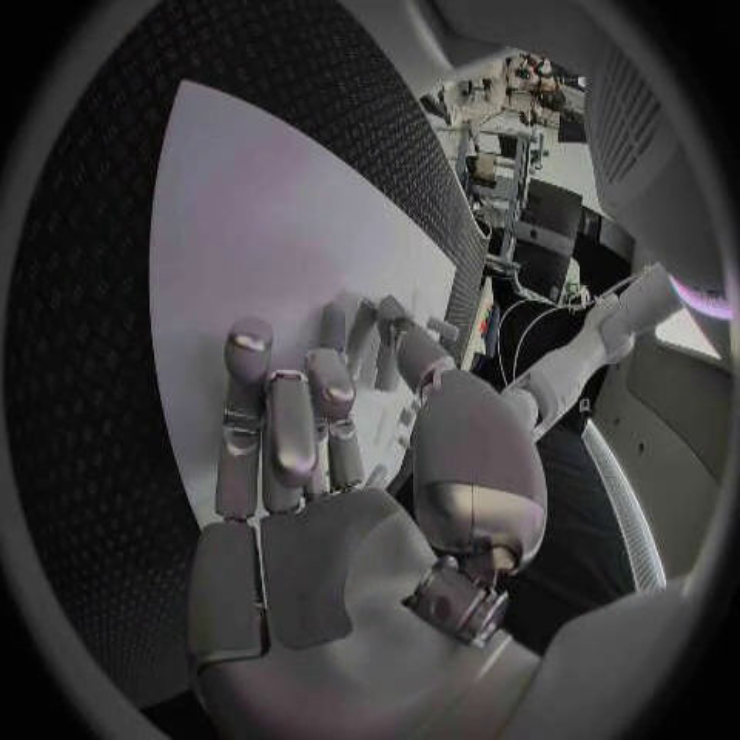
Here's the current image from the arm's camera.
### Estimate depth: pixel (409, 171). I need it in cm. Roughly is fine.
15 centimeters from the camera.

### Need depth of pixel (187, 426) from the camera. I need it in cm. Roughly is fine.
8 centimeters from the camera.

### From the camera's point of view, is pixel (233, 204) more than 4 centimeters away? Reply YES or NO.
YES

